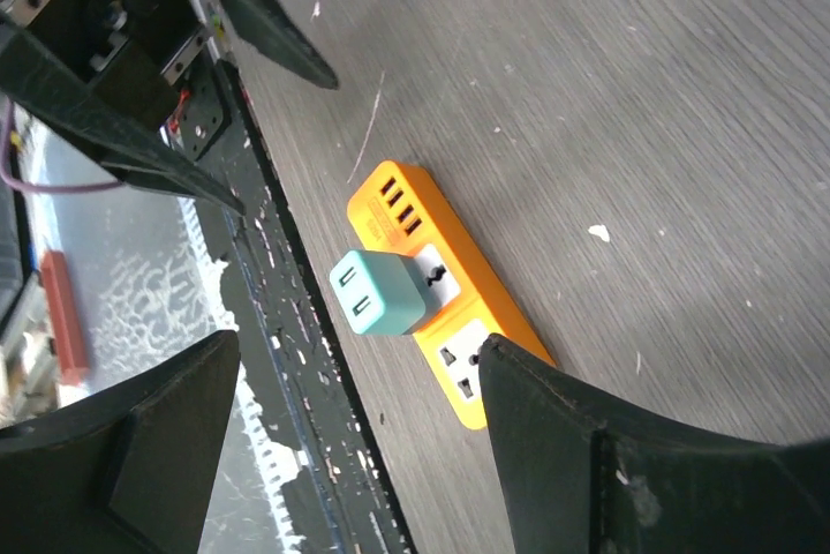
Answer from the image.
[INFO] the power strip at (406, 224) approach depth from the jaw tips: 127 mm
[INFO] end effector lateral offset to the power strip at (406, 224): right by 27 mm
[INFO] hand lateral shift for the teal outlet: right by 9 mm
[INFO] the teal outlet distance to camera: 247 mm
